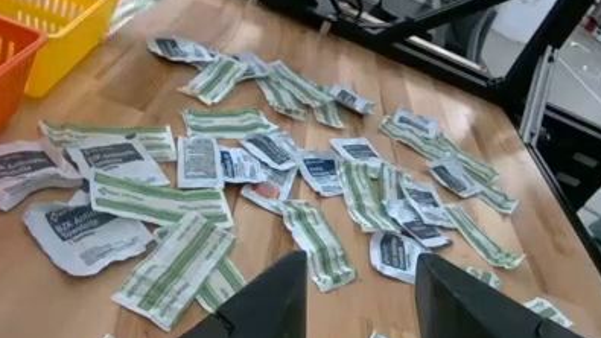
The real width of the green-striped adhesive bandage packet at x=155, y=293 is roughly 3.3 cm.
